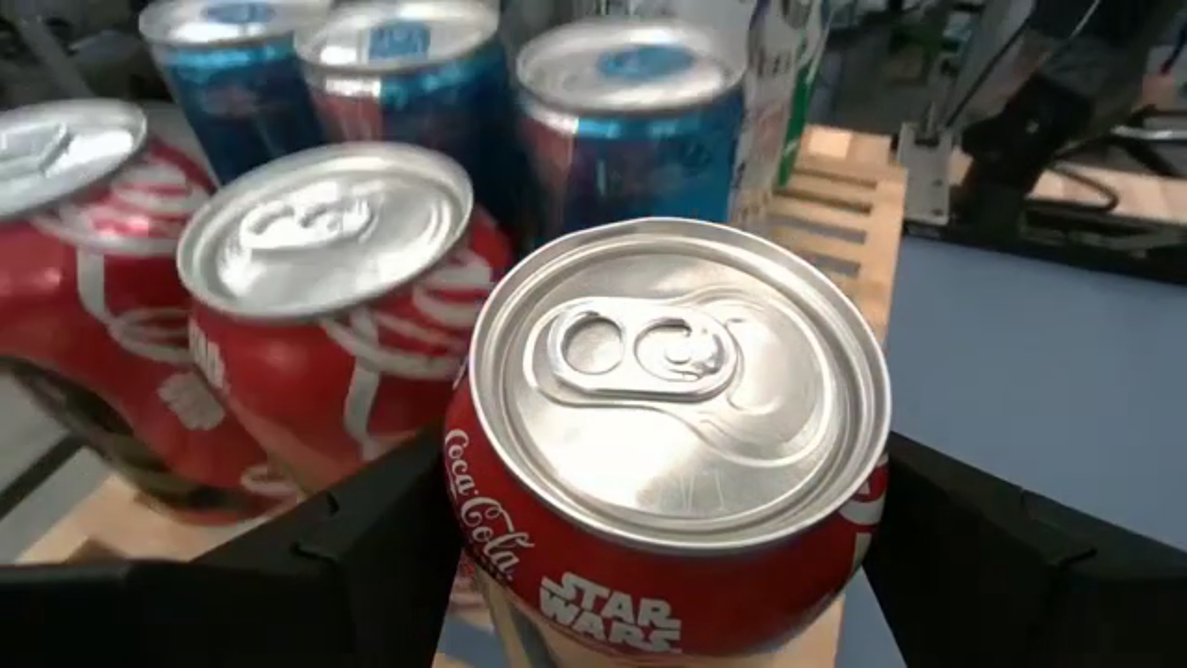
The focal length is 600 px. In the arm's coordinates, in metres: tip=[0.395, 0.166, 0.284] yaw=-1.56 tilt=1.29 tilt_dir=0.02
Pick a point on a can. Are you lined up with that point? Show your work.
Can: at (663, 436)
Where the gripper would land if lowered vertically: (654, 445)
Error right in the picture ≈ -0.001 m
Error up in the picture ≈ -0.022 m
Picture right, in the arm's axes = (cos(yaw), sin(yaw)) = (cos(-1.56), sin(-1.56)) = (0.011, -1.000)
Picture up, in the arm's axes = (-sin(yaw), cos(yaw)) = (1.000, 0.011)
Move = error right × picture right + error up × picture up = -0.001 × (0.011, -1.000) + (-0.022) × (1.000, 0.011) = (-0.022, 0.001) m
Goal = tip + move = (0.395, 0.166) + (-0.022, 0.001) = (0.373, 0.167) m
Length of the move = √((-0.022)² + 0.001²) = 0.022 m
Lined up (within 0.02 m)? 0.022 ≥ 0.02, so no
